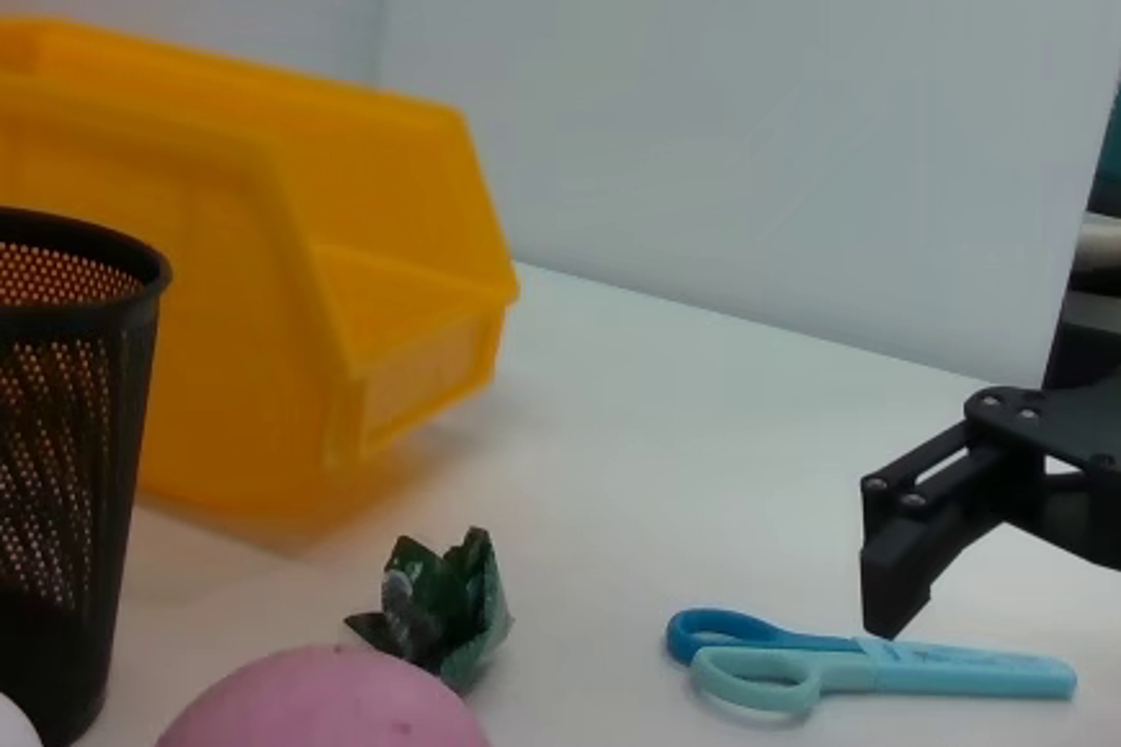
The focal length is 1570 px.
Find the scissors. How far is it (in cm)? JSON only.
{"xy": [753, 665], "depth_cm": 43.0}
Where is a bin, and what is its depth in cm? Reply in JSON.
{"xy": [364, 166], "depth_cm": 57.3}
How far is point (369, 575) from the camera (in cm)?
45.6
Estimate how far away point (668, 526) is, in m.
0.538
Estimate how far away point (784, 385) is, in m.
0.738
